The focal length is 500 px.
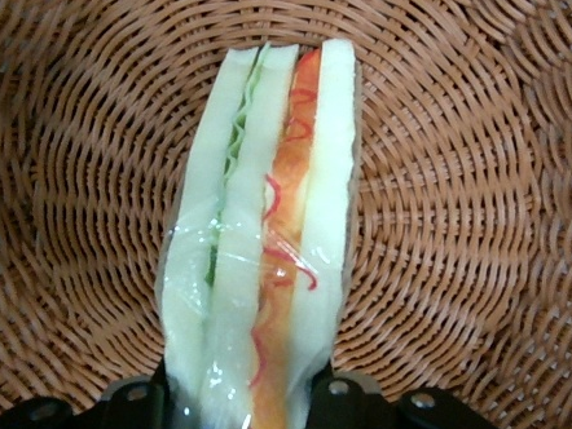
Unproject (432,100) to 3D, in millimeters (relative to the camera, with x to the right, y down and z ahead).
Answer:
(57, -44, 189)

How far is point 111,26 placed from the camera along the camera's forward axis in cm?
19.9

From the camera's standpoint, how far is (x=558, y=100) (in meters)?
0.17

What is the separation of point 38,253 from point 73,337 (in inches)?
1.63

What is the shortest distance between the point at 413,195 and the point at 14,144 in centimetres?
16.8

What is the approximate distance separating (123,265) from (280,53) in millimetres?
119

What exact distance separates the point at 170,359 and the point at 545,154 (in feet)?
0.51

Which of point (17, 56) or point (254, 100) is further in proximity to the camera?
point (17, 56)

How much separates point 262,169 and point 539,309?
0.438 feet

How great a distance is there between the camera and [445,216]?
0.649 ft

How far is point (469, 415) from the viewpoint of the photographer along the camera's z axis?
0.350ft

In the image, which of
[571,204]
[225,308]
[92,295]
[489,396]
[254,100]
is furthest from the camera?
[92,295]

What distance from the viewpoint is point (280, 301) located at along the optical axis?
129mm

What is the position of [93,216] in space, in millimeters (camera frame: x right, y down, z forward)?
(-84, 1, 224)

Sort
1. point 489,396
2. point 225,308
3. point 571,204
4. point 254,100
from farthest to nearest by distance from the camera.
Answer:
point 489,396 > point 571,204 > point 254,100 > point 225,308

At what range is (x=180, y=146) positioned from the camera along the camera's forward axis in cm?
20.9

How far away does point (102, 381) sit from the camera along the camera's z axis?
23.8cm

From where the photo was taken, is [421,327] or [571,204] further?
[421,327]

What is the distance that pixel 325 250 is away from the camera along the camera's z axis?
5.29 inches

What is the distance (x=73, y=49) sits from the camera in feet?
0.67

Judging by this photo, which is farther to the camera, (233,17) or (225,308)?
(233,17)

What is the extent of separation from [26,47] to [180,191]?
0.10m

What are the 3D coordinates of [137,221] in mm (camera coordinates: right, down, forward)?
(-64, 3, 221)
